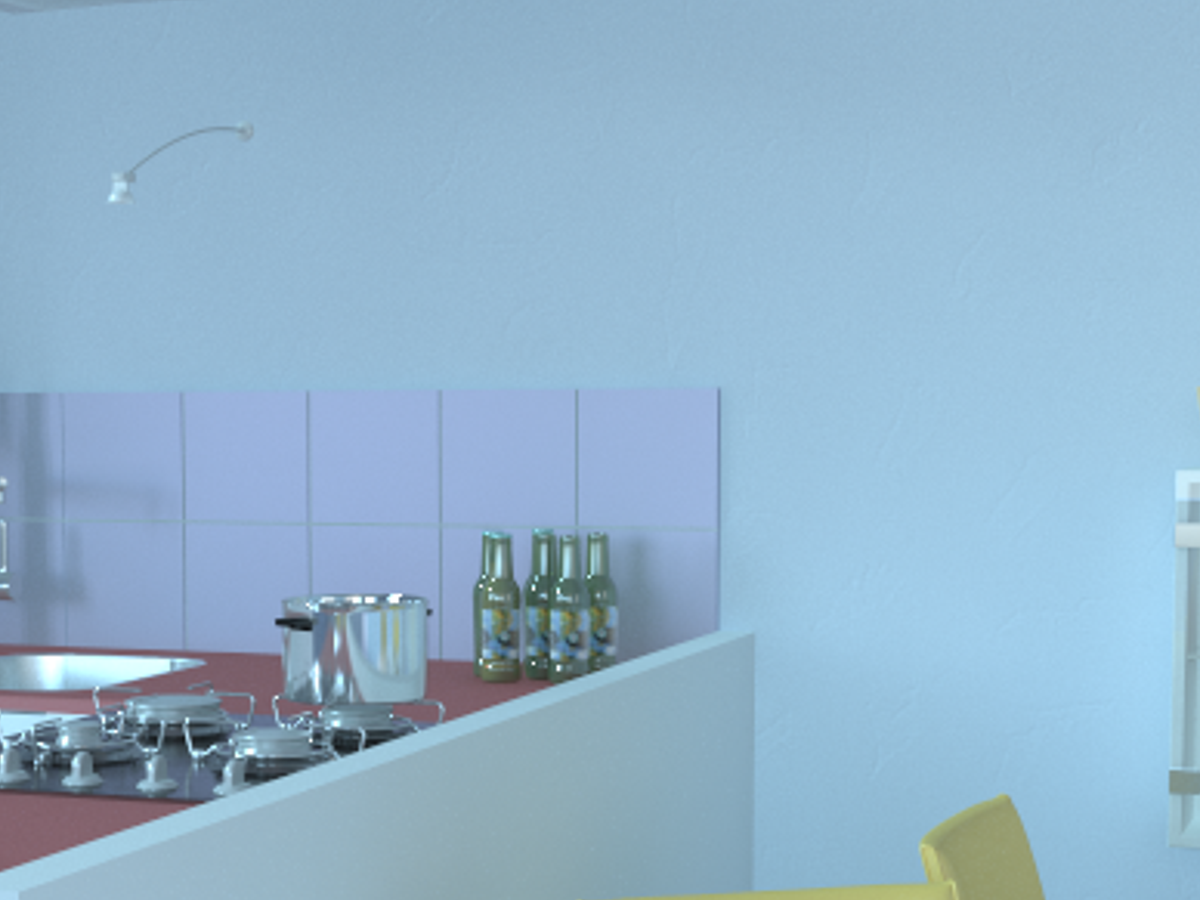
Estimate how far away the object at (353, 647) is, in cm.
293.6
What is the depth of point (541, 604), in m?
3.501
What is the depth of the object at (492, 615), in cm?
356.3
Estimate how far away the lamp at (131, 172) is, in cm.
367.0
